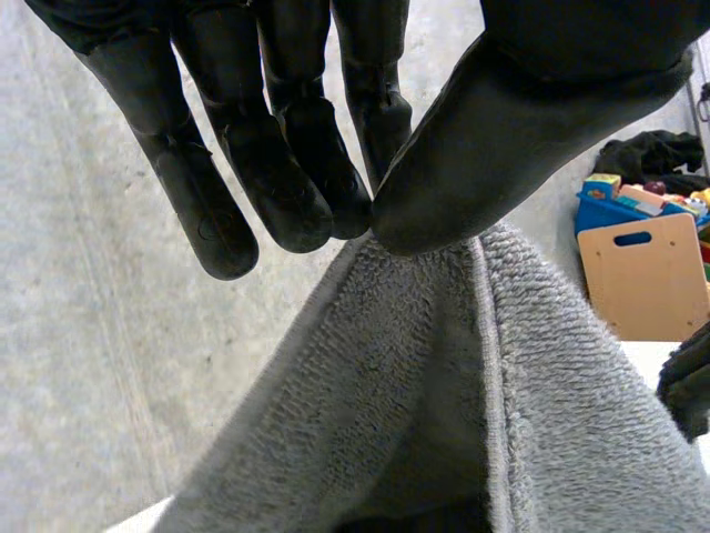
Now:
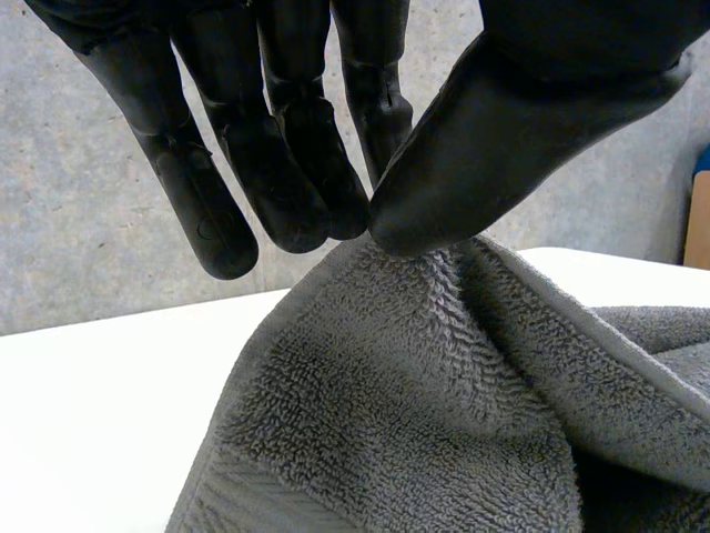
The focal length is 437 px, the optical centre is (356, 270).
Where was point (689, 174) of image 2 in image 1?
[572, 235]
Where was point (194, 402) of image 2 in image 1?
out of view
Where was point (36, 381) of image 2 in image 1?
out of view
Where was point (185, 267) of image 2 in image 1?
[55, 503]
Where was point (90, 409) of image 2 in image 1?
out of view
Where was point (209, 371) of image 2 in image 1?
out of view
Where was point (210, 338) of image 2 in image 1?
out of view
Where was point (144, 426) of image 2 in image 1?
out of view
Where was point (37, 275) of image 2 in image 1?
out of view
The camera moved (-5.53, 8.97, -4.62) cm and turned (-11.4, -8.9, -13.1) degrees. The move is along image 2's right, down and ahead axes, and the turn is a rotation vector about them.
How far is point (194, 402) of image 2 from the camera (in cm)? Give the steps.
Match in image 1: out of view, so can't triangulate
Estimated depth ≈ 37.2 cm
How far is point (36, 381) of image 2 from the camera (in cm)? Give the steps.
Match in image 1: out of view, so can't triangulate
Estimated depth ≈ 42.2 cm
